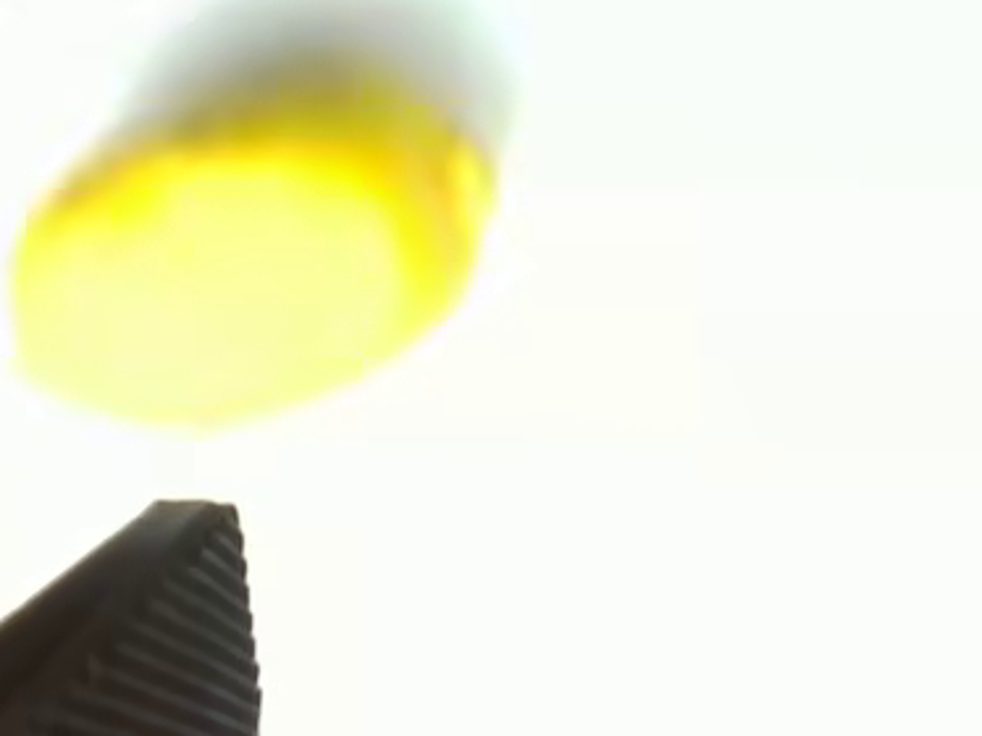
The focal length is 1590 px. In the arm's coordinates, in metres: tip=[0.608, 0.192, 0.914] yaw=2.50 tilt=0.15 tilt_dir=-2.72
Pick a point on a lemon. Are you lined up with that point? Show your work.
Lemon: pixel (263, 251)
Spot straight below the gripper: (650, 31)
Offset right in the picture ≈ -0.066 m
Offset up in the picture ≈ -0.022 m
Picture right, in the arm's axes = (cos(yaw), sin(yaw)) = (cos(2.50), sin(2.50)) = (-0.801, 0.598)
Picture up, in the arm's axes = (-sin(yaw), cos(yaw)) = (-0.598, -0.801)
Move = offset right · picture right + offset up · picture up = -0.066 · (-0.801, 0.598) + (-0.022) · (-0.598, -0.801) = (0.066, -0.022) m
Target = tip + move = (0.608, 0.192) + (0.066, -0.022) = (0.674, 0.170) m
Distance to move = √(0.066² + (-0.022)²) = 0.070 m
Lined up (within 0.02 m)? 0.070 ≥ 0.02, so no
